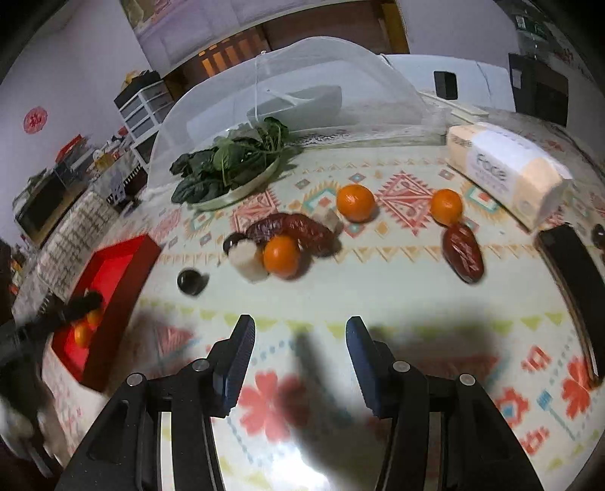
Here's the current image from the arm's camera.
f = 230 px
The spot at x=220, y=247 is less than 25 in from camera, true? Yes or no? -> Yes.
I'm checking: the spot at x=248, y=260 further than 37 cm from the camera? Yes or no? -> No.
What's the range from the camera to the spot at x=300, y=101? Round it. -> Looks like 39 cm.
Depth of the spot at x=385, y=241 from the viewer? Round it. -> That's 19 cm.
